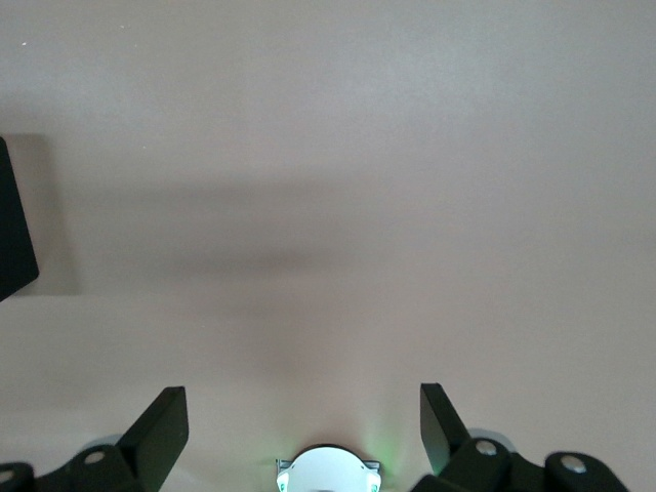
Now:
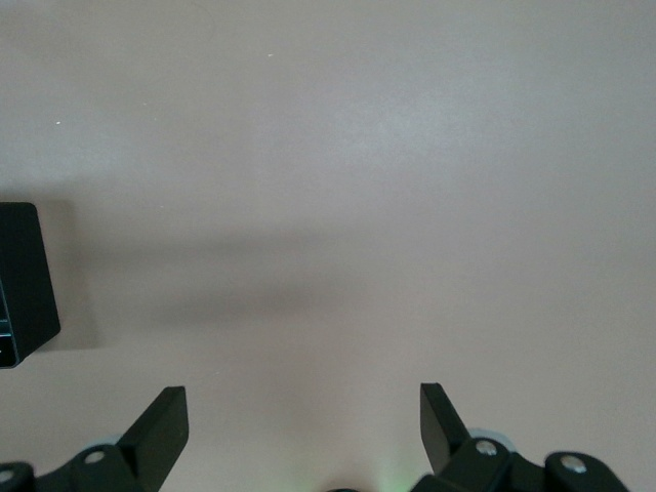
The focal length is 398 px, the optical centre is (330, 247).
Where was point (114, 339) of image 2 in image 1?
[95, 287]
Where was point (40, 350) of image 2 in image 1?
[16, 294]
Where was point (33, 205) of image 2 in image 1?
[2, 139]
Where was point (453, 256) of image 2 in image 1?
[458, 217]
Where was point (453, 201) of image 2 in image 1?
[463, 157]
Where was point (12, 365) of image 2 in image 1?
out of view
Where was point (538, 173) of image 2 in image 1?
[560, 130]
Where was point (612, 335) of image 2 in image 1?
[616, 309]
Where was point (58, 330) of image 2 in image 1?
[36, 275]
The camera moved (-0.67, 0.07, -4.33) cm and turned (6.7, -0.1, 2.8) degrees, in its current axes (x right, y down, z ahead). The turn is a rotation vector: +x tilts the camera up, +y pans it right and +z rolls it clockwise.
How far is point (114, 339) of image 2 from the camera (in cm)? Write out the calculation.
Match in image 1: (95, 287)
Lens distortion: small
Without the rotation = (95, 287) rotated by (-6.7, 0.1, -2.8) degrees = (95, 346)
Parallax in x = 95 - 114 = -19 px
Pixels from centre = 95 - 330 = -235 px
Depth = (focal length × move right - pixels from centre × move ahead) / parallax = (398 × (-0.67) - (-235) × (-4.33)) / (-19) = (-266.66 - 1017.55) / (-19) = -1284.21 / (-19) = 67.6 cm
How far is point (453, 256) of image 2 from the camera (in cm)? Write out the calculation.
Match in image 1: (458, 217)
Lens distortion: small
Without the rotation = (458, 217) rotated by (-6.7, 0.1, -2.8) degrees = (458, 257)
Parallax in x = 458 - 453 = 5 px, too small to triangulate
Depth ≈ 62.1 cm
